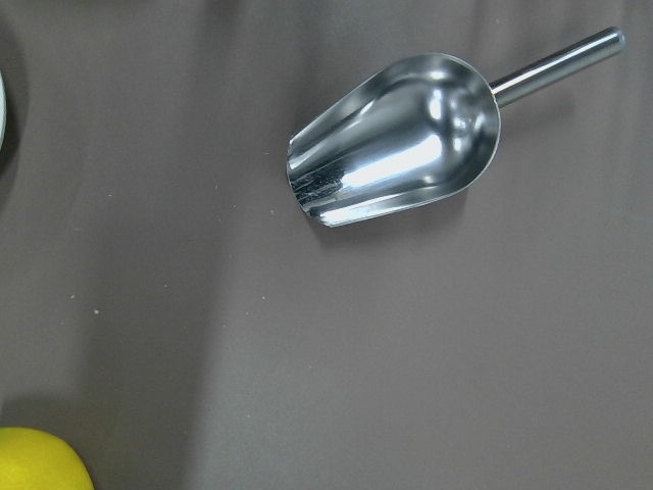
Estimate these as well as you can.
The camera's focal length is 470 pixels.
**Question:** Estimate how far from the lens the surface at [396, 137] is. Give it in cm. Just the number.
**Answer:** 32

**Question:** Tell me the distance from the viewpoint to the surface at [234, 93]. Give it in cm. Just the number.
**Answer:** 34

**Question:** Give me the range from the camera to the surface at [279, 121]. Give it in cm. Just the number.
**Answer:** 34

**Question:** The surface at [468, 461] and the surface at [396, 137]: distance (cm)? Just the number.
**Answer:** 25

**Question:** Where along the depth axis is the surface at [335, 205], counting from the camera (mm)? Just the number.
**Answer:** 333

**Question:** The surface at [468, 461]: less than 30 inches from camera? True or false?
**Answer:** True

